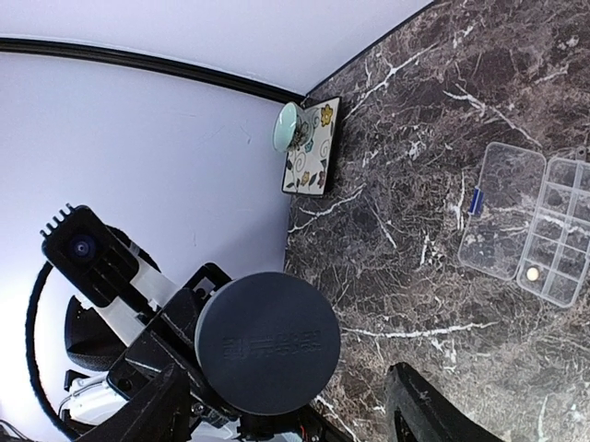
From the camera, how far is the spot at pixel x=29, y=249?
It's roughly 559 millimeters from the lens.
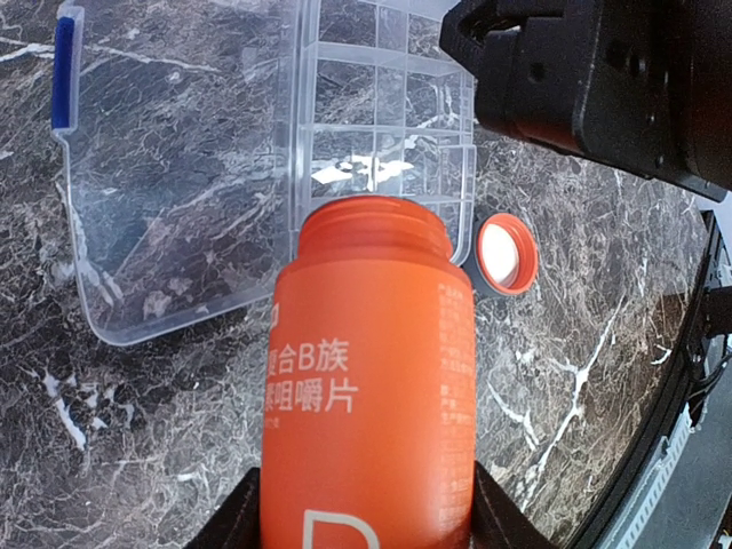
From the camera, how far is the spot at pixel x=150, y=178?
It's roughly 171 millimeters from the lens.
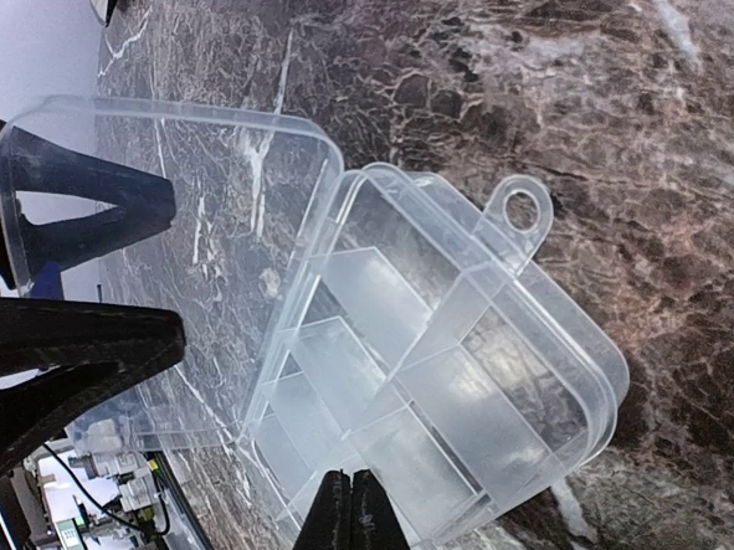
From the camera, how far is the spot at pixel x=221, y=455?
It's roughly 226 millimeters from the lens.
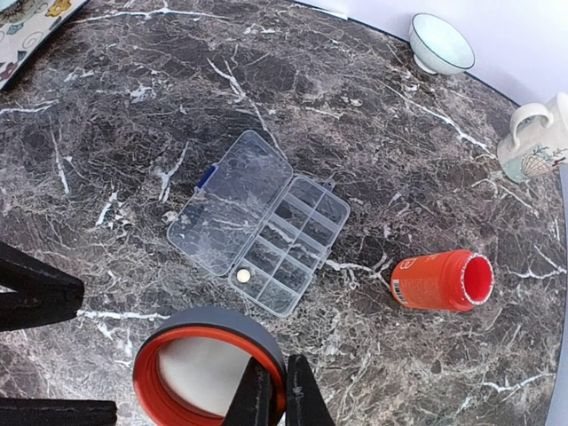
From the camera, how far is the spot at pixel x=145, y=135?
It's roughly 303 millimeters from the lens.
